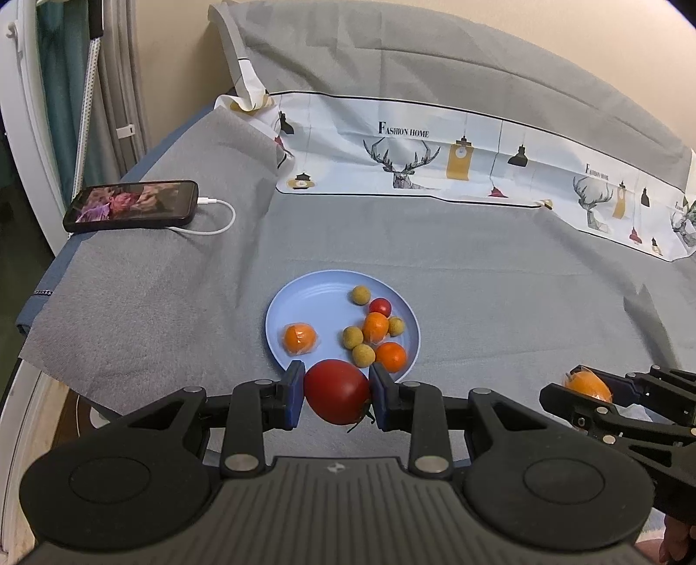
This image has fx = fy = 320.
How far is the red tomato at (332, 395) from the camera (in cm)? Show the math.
Actual size ≈ 2.7 cm
Edge pixels: (323, 419), (347, 362)
Apparent size = √((347 - 323)² + (419 - 362)²) = 62 px
Distance = focal length × actual size / apparent size = 320 × 2.7 / 62 = 13.9 cm
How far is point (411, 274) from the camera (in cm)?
51.7
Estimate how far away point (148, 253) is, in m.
0.272
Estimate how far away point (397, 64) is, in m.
0.577
